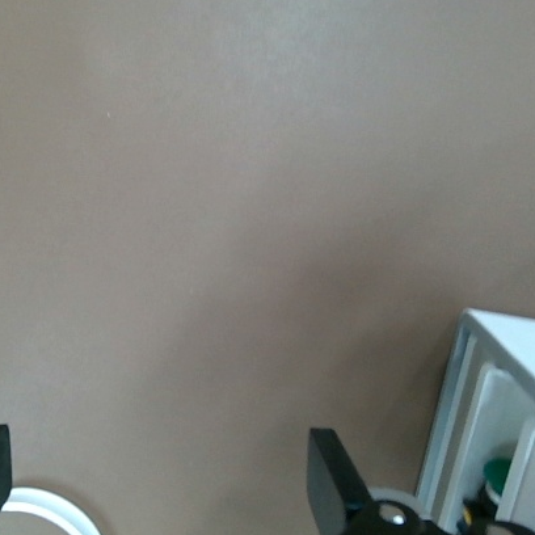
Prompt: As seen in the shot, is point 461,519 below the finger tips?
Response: Yes.

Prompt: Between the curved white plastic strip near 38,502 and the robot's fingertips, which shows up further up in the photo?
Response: The robot's fingertips are further up in the photo.

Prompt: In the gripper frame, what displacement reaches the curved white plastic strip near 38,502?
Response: You'd move 0.152 m to the left, 0.240 m down and 0.341 m forward.

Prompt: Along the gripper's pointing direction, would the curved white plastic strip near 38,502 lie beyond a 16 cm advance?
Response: Yes

